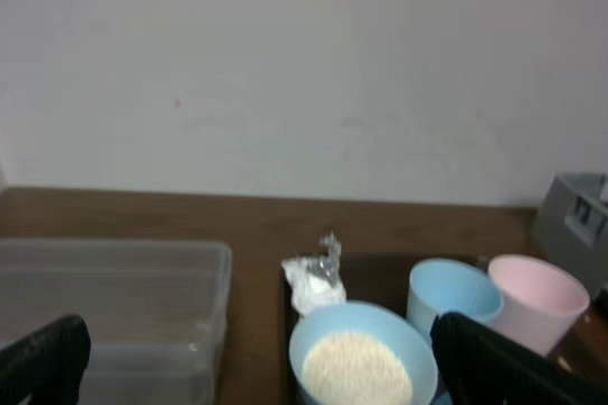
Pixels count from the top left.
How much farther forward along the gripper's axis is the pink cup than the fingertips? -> 20.0 cm
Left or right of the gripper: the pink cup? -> right
